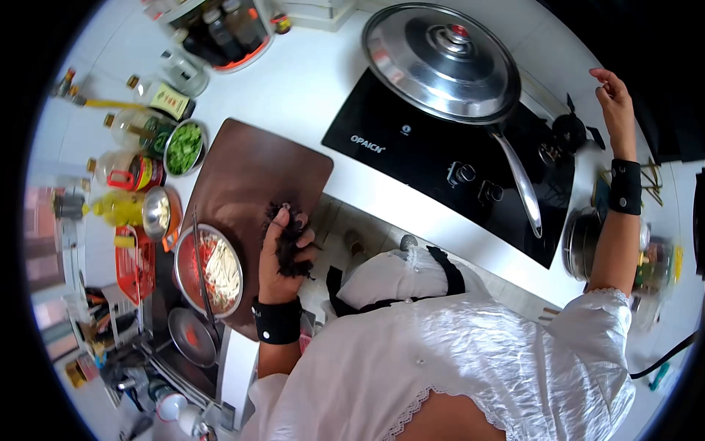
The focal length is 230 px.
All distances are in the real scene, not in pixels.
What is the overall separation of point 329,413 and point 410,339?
0.100 metres

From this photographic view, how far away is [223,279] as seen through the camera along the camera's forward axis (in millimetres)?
398

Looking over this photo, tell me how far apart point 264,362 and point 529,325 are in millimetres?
349

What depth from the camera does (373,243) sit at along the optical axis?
1252mm

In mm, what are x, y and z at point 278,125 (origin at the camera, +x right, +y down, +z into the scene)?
(-215, -236, 469)

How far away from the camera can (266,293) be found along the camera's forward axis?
0.838ft

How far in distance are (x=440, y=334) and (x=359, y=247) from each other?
105.8 centimetres

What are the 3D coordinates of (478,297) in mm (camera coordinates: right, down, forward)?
(123, 82, 224)

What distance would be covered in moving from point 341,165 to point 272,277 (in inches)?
12.16

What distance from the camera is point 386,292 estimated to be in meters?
0.303

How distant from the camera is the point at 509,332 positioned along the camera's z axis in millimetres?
175

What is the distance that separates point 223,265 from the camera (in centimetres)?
41.1

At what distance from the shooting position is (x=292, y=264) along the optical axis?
25.9 cm

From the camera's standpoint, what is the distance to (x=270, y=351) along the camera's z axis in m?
0.255

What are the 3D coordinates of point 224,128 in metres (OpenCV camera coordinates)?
(-0.372, -0.247, 0.456)

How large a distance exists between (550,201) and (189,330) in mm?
1830

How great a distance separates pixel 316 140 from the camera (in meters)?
0.479
